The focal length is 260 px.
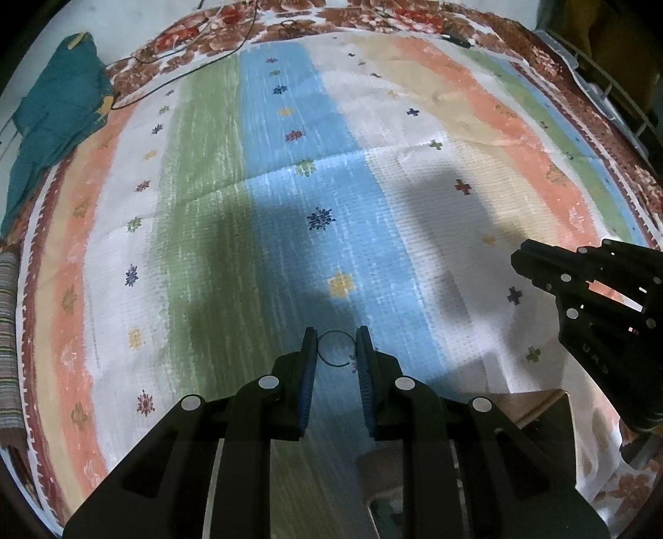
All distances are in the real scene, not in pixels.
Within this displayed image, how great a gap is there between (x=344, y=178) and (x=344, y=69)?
0.240 meters

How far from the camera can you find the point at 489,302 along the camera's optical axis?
0.184m

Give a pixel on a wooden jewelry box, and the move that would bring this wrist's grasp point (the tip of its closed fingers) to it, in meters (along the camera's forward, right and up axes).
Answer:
(535,406), offset (0.016, 0.172, -0.080)

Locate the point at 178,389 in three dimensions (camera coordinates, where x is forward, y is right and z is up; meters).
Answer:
(0.153, -0.120, -0.089)

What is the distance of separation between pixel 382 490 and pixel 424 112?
15.11 inches

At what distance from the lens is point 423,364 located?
0.170 m

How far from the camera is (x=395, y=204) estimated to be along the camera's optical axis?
0.212m

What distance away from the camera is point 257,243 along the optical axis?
0.660ft

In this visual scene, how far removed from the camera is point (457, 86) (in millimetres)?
297

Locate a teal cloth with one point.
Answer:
(54, 112)

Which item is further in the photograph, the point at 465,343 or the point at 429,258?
the point at 429,258

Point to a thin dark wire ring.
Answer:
(337,349)

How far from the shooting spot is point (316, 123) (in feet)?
0.821

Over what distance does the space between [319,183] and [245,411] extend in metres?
0.201

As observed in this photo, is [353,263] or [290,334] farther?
[353,263]

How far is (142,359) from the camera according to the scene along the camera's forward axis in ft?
0.524

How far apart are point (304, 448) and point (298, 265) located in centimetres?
13.7

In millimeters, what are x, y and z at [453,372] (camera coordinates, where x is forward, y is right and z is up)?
(168, 88, -75)

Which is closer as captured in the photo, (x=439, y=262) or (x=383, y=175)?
(x=439, y=262)

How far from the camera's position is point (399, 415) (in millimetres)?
67
